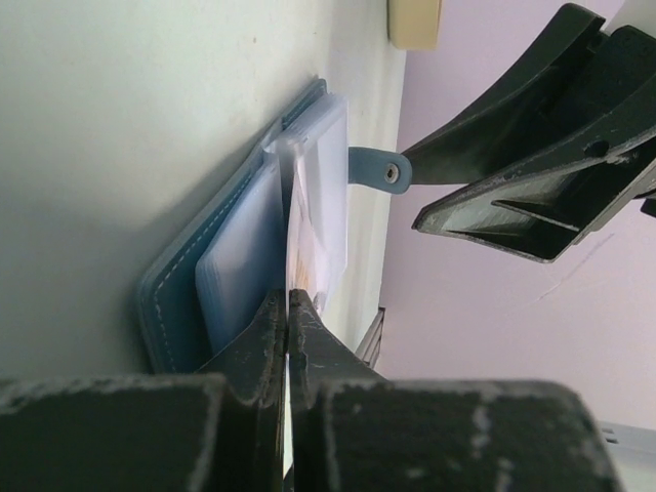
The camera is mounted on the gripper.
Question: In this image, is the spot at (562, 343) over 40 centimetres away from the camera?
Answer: Yes

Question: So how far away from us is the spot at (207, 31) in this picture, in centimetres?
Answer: 11.0

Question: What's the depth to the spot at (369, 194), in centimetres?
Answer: 43.4

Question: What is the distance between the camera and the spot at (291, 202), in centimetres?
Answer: 15.0

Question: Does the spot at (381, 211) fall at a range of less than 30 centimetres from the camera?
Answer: No

